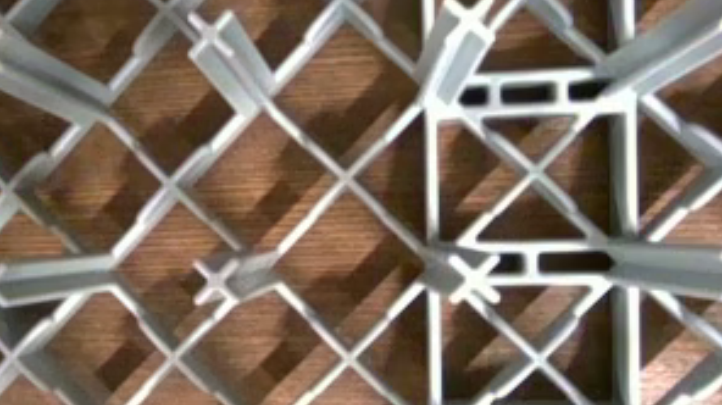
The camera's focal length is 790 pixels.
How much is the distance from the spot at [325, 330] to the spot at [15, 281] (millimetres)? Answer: 94 mm
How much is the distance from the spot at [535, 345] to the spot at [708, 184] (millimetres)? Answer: 64 mm
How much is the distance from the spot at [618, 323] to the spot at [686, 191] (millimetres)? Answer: 42 mm
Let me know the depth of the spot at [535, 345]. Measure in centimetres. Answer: 23.7 cm
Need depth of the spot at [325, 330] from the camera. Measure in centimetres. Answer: 23.5 cm
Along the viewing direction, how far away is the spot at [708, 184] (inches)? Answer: 9.4 in
